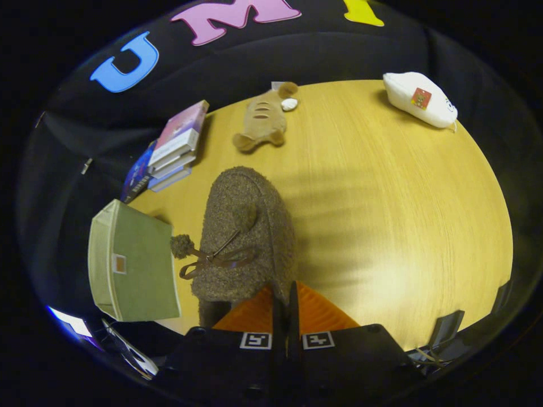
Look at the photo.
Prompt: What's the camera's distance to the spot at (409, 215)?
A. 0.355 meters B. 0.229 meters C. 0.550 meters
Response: B. 0.229 meters

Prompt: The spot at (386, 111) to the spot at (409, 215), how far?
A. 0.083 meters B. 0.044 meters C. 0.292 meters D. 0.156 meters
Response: C. 0.292 meters

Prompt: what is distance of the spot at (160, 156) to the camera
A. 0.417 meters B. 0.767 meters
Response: A. 0.417 meters

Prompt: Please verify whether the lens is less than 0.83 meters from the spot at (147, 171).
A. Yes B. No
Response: A. Yes

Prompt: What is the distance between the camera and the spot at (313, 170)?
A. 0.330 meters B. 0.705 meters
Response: A. 0.330 meters

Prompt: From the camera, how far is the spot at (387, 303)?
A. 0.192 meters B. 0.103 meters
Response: A. 0.192 meters

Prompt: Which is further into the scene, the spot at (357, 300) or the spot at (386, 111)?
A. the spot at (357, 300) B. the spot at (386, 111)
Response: B. the spot at (386, 111)

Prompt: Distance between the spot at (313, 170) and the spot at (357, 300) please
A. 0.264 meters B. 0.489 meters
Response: A. 0.264 meters

